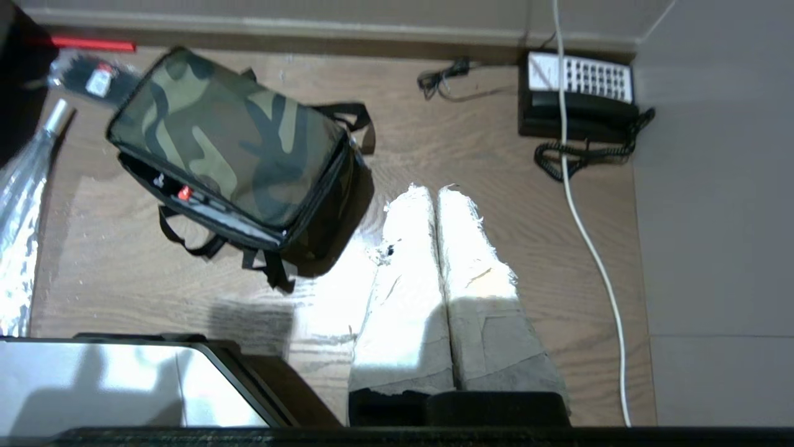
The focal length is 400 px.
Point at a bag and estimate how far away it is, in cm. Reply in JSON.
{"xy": [244, 157], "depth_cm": 57.0}
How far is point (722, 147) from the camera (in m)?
0.541
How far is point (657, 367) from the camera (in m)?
0.659
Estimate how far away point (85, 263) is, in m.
0.717
